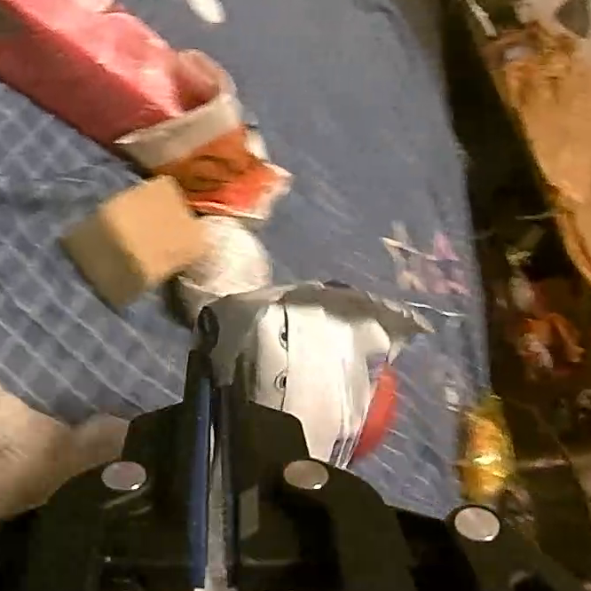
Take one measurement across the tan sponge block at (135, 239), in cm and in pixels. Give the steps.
Physical span ~ 3.0 cm
Endpoints: (108, 199), (165, 281)
Apparent span = sqrt((165 - 108)**2 + (281 - 199)**2) = 100 px
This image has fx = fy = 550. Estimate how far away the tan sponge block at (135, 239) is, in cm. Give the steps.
Distance from the camera = focal length * physical span / apparent span = 550 * 3.0 / 100 = 16.5 cm
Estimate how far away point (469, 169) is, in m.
1.424
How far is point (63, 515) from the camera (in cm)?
6.8
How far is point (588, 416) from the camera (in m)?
1.335
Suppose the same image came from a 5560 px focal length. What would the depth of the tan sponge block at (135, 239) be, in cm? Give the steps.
Distance from the camera = focal length * physical span / apparent span = 5560 * 3.0 / 100 = 166.8 cm
